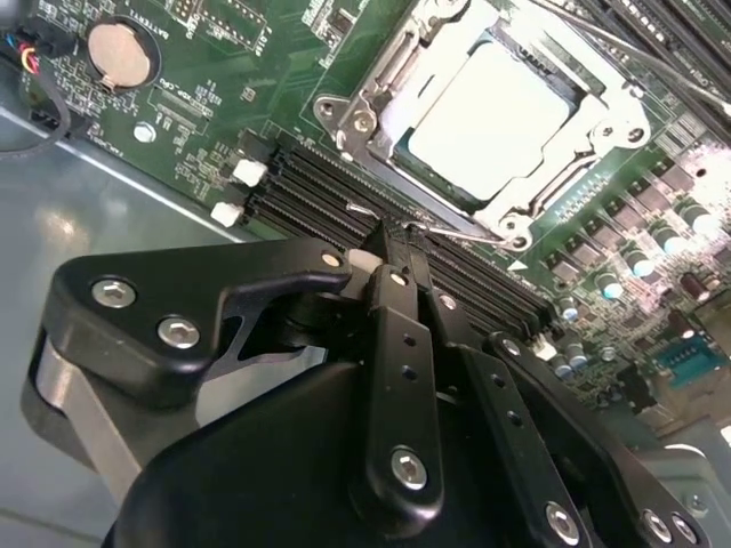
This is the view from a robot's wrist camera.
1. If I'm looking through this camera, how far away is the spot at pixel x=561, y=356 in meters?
0.223 metres from the camera.
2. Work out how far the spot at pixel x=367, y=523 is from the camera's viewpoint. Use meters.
I'd say 0.060 metres.
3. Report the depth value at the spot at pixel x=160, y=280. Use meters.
The spot at pixel x=160, y=280 sits about 0.077 metres away.
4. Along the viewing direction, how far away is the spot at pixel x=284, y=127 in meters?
The spot at pixel x=284, y=127 sits about 0.165 metres away.
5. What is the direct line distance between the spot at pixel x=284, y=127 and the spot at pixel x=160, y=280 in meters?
Just about 0.103 metres.
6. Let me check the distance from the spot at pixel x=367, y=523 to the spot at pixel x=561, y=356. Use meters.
Roughly 0.191 metres.
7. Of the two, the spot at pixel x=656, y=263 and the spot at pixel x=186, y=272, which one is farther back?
I think the spot at pixel x=656, y=263.
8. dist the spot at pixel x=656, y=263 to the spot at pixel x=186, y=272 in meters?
Estimated: 0.190 metres.
